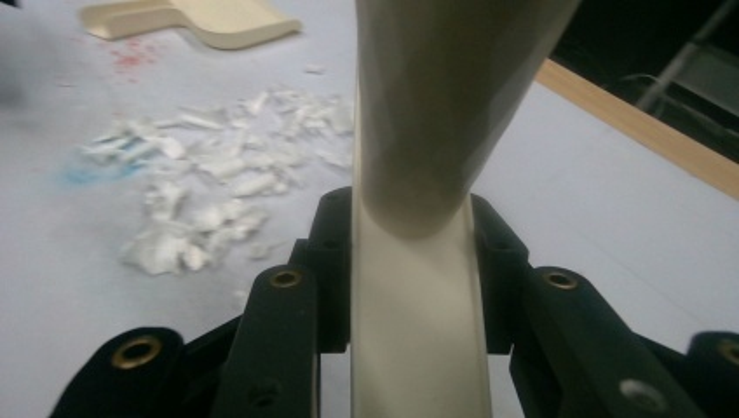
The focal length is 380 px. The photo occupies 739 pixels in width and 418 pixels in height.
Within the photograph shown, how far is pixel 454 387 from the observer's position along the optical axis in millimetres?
71

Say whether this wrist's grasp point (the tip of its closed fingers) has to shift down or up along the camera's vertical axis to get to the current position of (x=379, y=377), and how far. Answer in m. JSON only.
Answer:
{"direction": "down", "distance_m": 0.026}

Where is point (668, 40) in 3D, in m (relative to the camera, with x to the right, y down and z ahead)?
(1.052, -0.590, 1.321)

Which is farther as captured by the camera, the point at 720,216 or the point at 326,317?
the point at 720,216

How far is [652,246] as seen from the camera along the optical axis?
284 millimetres

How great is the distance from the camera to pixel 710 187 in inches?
13.16

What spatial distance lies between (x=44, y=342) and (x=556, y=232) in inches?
12.74

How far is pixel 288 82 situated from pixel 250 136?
8.2cm

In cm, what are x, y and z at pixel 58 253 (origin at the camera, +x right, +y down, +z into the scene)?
(-18.6, 2.7, 22.5)

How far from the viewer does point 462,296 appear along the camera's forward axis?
80 millimetres

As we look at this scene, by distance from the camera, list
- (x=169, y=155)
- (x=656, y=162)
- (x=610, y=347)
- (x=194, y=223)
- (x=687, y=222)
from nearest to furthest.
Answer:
(x=610, y=347), (x=194, y=223), (x=169, y=155), (x=687, y=222), (x=656, y=162)

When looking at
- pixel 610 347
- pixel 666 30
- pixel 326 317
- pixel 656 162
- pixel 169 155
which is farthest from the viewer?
pixel 666 30

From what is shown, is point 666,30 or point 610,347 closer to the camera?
point 610,347

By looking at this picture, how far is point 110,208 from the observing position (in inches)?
9.80

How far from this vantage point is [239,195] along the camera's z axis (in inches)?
10.44

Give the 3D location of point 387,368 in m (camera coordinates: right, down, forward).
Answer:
(0.004, 0.031, 0.073)

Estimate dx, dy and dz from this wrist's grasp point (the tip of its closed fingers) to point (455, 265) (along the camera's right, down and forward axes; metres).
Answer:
(0.010, 0.006, -0.028)

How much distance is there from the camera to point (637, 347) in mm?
56

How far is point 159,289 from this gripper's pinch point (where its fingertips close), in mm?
173

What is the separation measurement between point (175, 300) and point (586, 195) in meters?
0.310

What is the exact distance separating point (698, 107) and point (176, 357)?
1.767 metres

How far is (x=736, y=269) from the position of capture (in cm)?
28.0

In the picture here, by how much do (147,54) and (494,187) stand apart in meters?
0.340

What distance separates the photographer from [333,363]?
20.6 cm

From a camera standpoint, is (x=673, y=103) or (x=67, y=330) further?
(x=673, y=103)

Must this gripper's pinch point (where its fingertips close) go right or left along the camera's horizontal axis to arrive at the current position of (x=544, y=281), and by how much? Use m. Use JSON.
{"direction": "right", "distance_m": 0.024}
